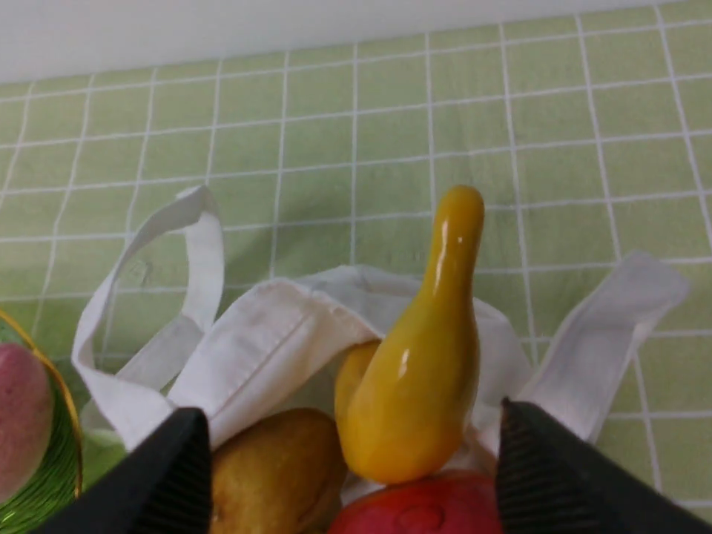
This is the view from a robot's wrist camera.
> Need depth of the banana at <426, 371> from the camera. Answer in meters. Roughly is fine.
0.19 meters.
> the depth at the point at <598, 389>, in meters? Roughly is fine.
0.22 meters.
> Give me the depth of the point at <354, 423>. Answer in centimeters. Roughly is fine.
22 centimeters.
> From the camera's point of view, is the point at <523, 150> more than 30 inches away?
No.
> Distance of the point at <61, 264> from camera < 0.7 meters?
Yes.
